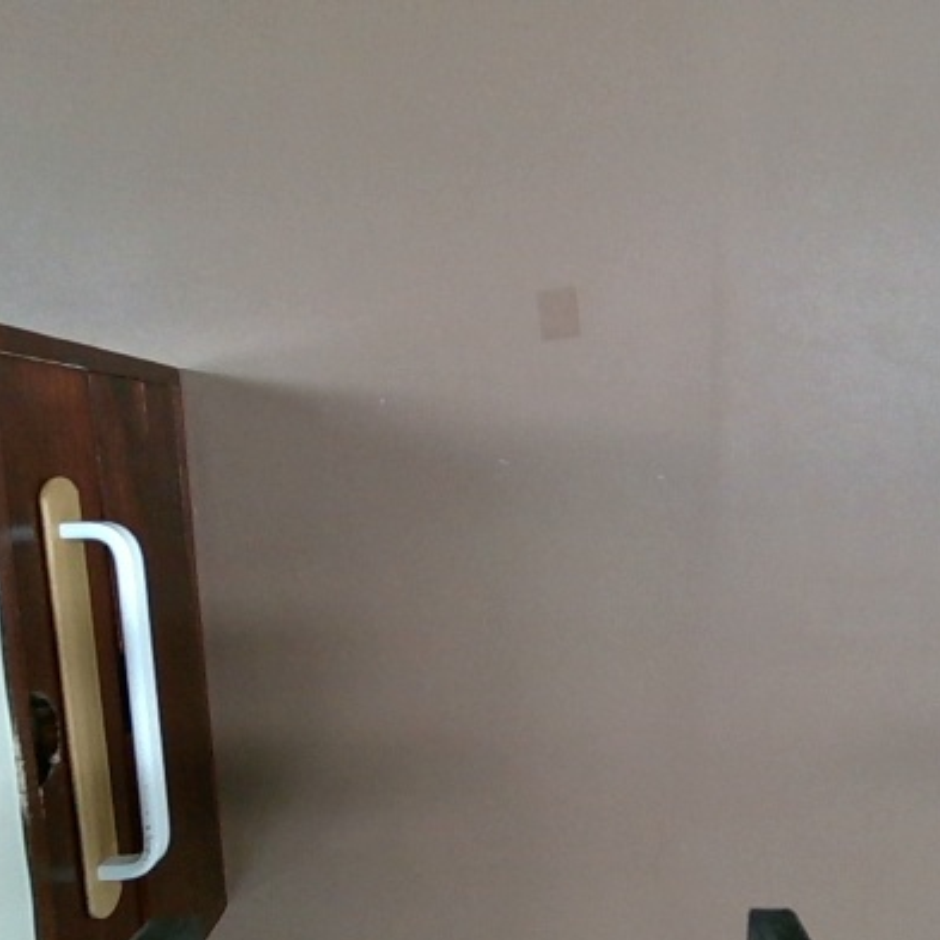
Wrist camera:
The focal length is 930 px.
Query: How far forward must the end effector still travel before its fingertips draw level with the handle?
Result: About 10.4 inches
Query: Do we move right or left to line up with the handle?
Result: Left
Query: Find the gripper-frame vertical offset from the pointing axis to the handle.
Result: 1.2 inches up
